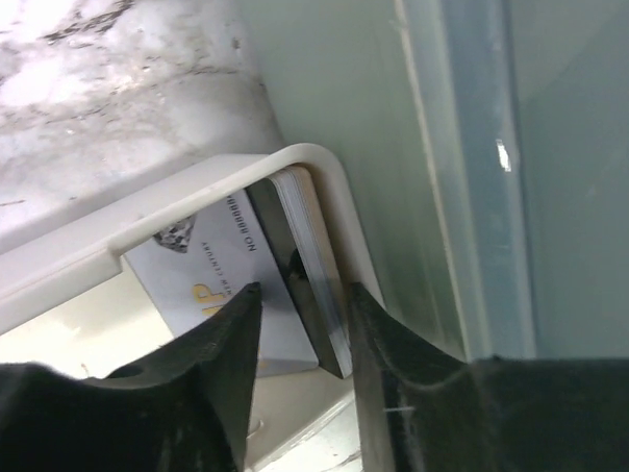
Q: What depth would a depth sensor at the camera report for point (50,330) (cm)?
A: 15.2
Q: Need depth of point (46,349) from the camera. Measure in cm.
A: 15.3
Q: How far into the scene is point (422,172), counting from the camera (cm)?
A: 8.2
Q: What's the depth to point (103,327) (cm)?
A: 16.2
Q: Using depth, how far is point (103,327) from point (388,254) (cm)?
A: 11.6
